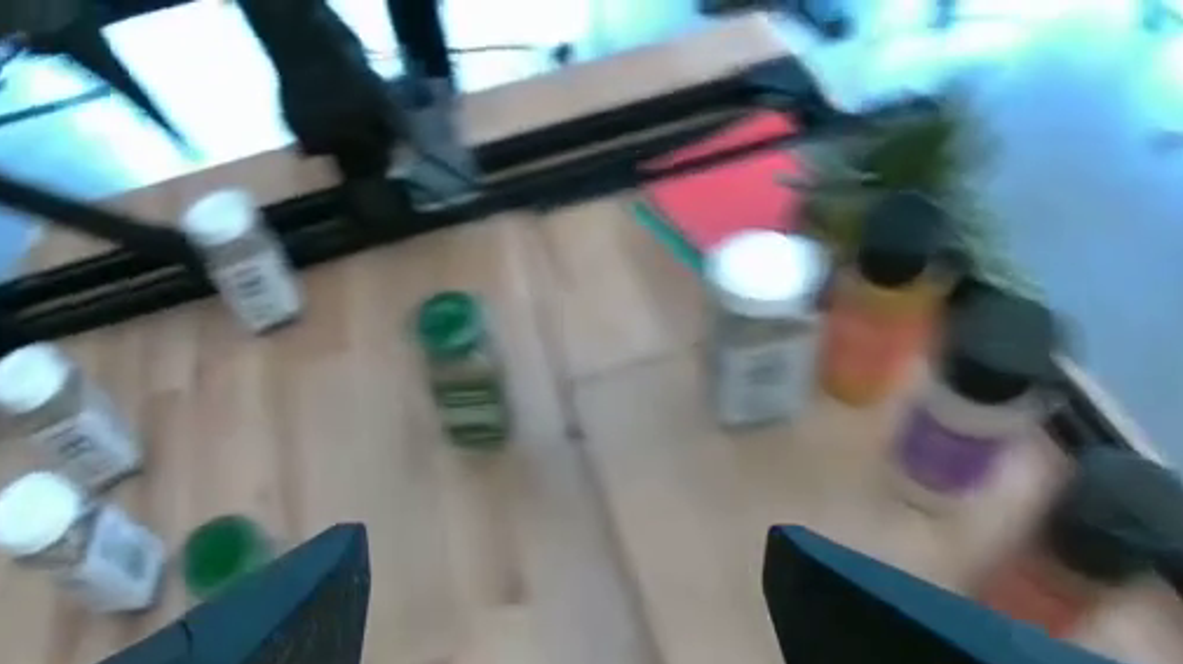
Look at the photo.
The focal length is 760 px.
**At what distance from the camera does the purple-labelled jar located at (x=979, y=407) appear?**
31.0 cm

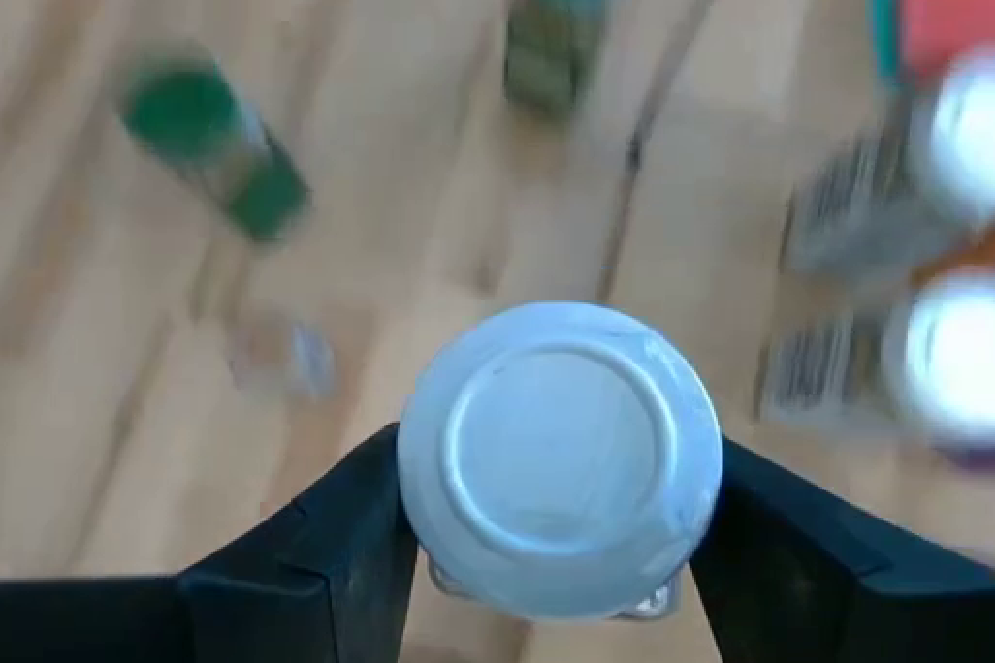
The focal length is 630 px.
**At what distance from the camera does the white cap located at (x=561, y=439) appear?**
8.4 cm

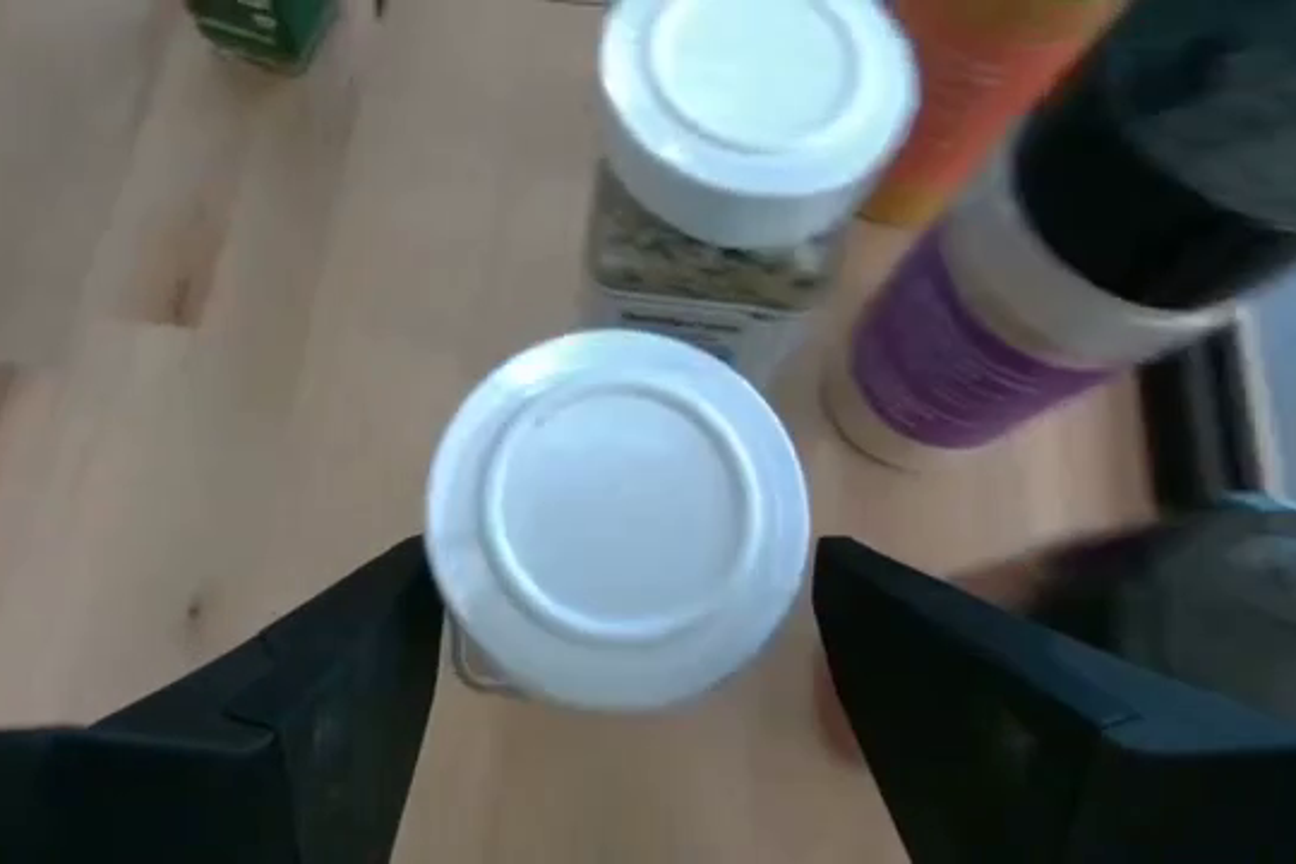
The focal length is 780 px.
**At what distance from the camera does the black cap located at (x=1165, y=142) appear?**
10.3 cm

